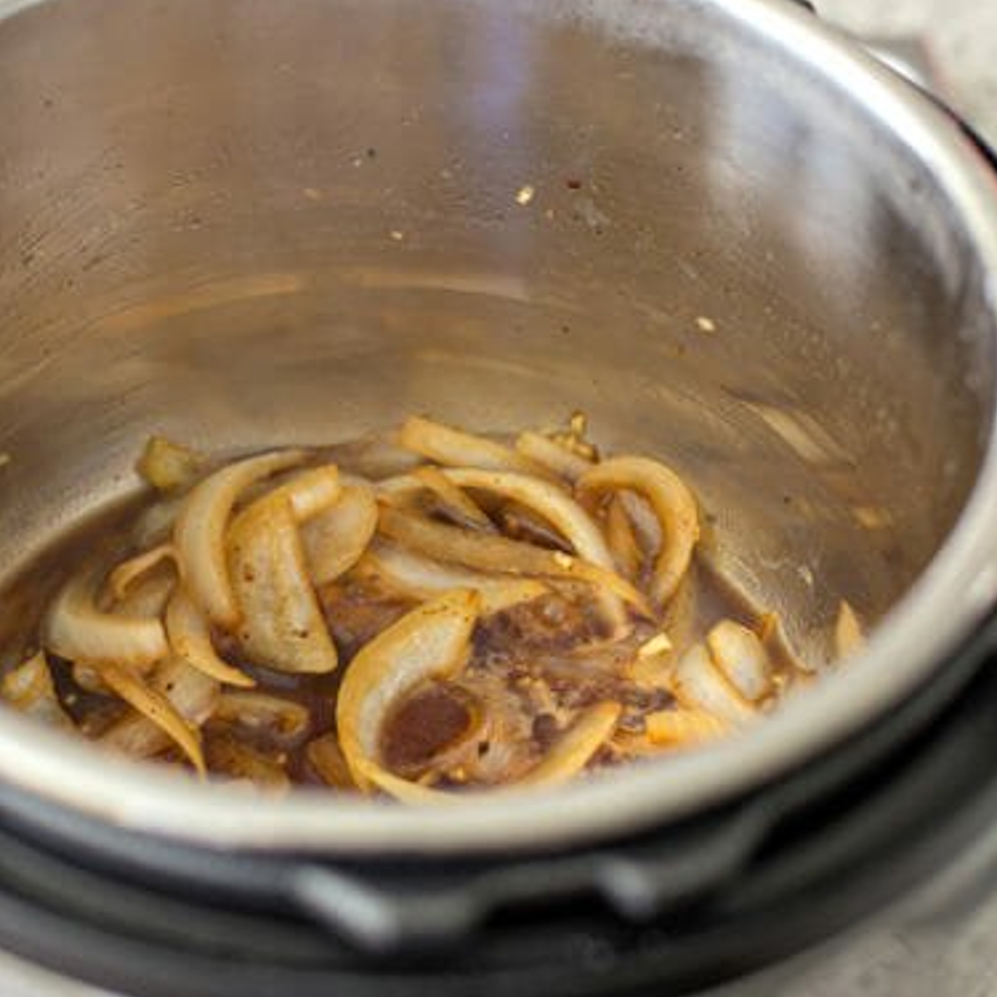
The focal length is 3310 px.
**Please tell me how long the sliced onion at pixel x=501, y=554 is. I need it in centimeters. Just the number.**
6.3

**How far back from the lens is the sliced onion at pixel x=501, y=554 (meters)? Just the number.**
0.752

